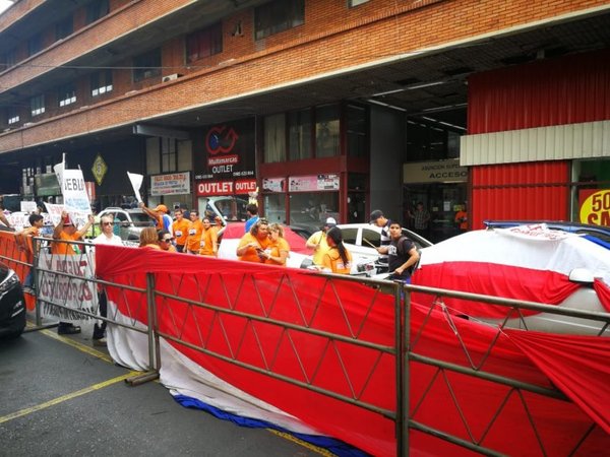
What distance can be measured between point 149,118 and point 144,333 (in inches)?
556

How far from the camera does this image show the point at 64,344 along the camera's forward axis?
587cm

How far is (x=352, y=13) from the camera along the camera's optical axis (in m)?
12.6

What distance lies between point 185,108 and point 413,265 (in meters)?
12.1

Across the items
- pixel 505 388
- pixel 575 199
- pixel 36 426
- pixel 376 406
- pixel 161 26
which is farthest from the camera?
pixel 161 26

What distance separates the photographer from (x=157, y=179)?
21.1m

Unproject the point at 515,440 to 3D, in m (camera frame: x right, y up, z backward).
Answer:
(1.19, -1.20, -2.46)

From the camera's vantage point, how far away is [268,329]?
3635 millimetres

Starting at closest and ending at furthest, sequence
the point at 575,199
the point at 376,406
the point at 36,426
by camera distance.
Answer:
the point at 376,406 < the point at 36,426 < the point at 575,199

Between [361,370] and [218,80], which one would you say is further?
[218,80]

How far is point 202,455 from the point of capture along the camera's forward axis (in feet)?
10.5

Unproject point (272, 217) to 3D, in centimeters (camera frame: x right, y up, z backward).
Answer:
(-122, 41, -1662)

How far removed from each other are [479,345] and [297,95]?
12.1 metres

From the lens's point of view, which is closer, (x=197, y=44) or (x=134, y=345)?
(x=134, y=345)

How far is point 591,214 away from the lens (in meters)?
9.24

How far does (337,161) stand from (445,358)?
12.0 meters

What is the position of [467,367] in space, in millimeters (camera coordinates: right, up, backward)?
(962, -823, -2584)

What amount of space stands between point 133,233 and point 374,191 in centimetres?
793

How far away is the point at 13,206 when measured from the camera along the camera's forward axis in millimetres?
27531

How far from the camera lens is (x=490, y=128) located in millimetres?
10438

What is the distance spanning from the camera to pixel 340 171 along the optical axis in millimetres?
14180

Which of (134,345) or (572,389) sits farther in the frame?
(134,345)

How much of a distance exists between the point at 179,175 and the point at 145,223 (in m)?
5.64
